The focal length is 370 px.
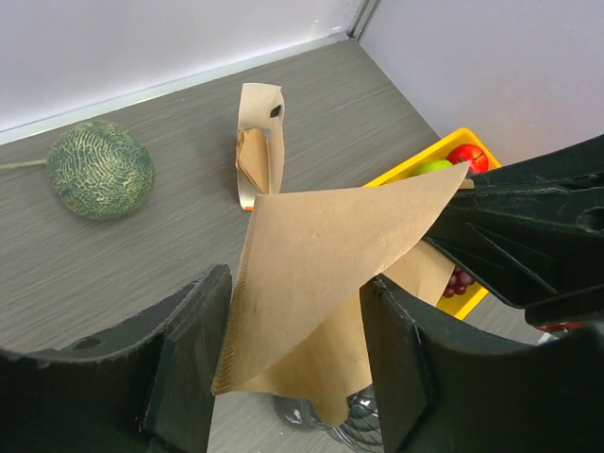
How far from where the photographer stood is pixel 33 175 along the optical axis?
498 millimetres

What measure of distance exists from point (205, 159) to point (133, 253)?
0.18 m

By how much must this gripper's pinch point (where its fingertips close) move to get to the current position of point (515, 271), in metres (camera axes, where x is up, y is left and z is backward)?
(-0.002, -0.101, -0.020)

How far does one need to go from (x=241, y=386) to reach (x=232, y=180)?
49.8cm

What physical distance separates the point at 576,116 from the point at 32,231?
2.746 feet

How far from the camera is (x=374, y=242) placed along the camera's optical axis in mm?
124

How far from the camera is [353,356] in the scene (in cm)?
14.8

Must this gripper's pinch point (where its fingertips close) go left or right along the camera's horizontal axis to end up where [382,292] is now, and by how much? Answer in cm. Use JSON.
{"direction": "right", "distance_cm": 2.8}

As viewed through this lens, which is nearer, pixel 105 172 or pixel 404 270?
pixel 404 270

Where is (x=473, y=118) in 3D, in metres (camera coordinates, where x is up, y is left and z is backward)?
(0.223, -0.345, -0.746)

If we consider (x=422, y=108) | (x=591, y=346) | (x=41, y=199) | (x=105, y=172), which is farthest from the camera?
(x=422, y=108)

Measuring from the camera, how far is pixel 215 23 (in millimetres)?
603

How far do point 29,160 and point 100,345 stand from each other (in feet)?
1.85

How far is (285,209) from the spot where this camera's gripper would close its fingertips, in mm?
28

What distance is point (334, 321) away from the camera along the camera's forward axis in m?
0.15

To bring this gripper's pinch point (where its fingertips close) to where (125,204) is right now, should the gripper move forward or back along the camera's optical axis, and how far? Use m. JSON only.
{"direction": "forward", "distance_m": 0.298}

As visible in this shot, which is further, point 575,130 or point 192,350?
point 575,130

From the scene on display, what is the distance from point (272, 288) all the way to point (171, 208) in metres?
0.45

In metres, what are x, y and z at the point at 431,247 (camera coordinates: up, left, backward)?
(-0.009, -0.062, -0.179)

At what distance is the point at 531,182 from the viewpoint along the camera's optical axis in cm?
13.9

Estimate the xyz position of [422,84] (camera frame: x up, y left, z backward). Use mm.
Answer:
(313, -259, -800)

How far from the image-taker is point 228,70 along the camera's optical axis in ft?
2.25

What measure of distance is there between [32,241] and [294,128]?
0.44 meters

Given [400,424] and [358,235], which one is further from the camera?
[358,235]

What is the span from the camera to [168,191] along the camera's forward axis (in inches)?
21.60

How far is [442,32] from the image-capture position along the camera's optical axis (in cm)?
71.8

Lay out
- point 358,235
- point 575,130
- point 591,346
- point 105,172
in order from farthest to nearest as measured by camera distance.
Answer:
point 575,130
point 105,172
point 358,235
point 591,346
